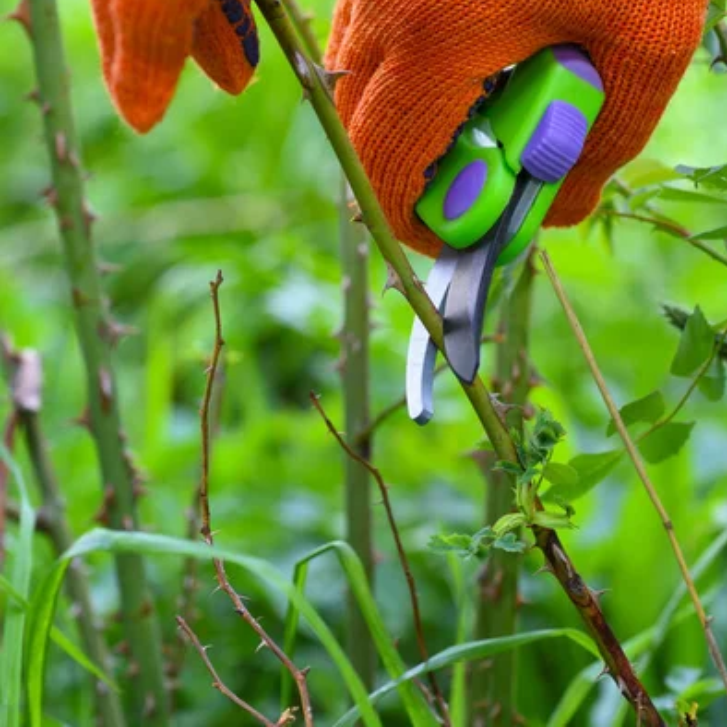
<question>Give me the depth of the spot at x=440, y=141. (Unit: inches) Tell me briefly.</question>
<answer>It's roughly 30.2in from the lens.</answer>
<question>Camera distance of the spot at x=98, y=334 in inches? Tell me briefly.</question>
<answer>I'd estimate 35.4in.</answer>
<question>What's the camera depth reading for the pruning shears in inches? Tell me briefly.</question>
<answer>I'd say 29.8in.</answer>
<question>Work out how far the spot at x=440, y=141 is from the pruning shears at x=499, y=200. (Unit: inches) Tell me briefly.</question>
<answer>Roughly 1.2in.</answer>
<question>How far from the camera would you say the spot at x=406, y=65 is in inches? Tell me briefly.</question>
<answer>30.1in from the camera.</answer>
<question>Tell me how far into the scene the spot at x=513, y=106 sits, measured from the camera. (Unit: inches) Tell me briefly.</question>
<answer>30.3in, roughly.</answer>
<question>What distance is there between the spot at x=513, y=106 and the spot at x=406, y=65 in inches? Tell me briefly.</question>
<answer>1.6in</answer>
